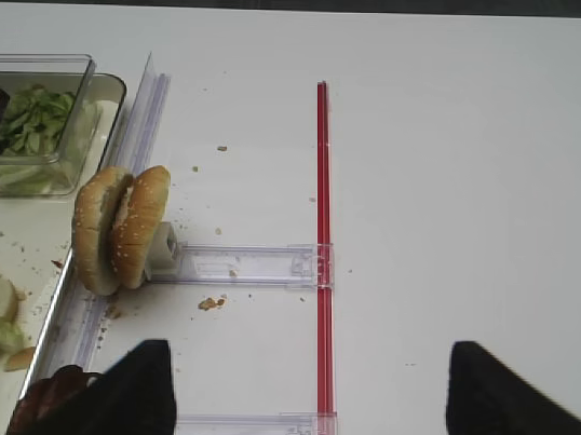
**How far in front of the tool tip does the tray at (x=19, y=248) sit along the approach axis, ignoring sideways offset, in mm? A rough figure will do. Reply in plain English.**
Roughly 278mm.

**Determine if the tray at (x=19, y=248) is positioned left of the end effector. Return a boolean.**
True

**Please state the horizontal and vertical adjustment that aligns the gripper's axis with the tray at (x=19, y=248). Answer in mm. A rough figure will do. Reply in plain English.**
Move 222mm left and 86mm down.

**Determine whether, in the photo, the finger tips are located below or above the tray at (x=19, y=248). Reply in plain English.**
In the photo, the finger tips are below the tray at (x=19, y=248).

